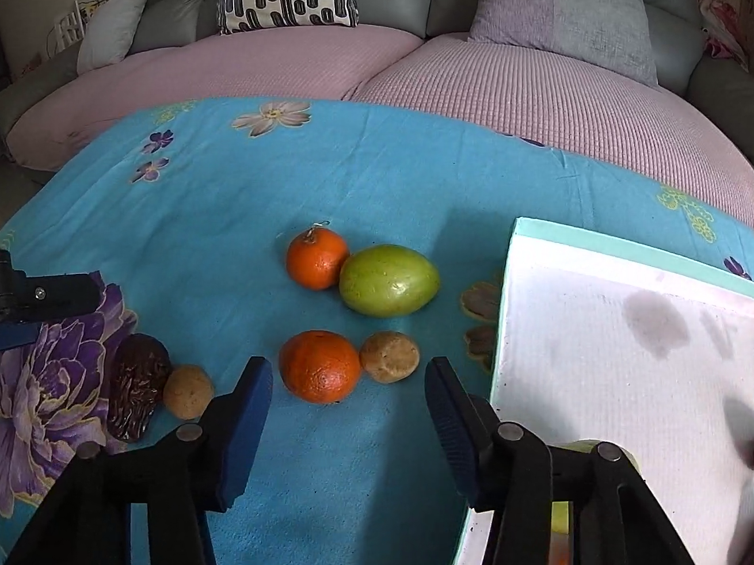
the green fruit at (383, 279) real width ... 35 millimeters.
the green fruit at (383, 279) real-world length ... 50 millimeters.
far object the green fruit at (383, 279) vs the blue cloth ... The green fruit.
distance between the dark wrinkled date at (140, 367) and the blue cloth at (342, 529) ... 113 millimeters.
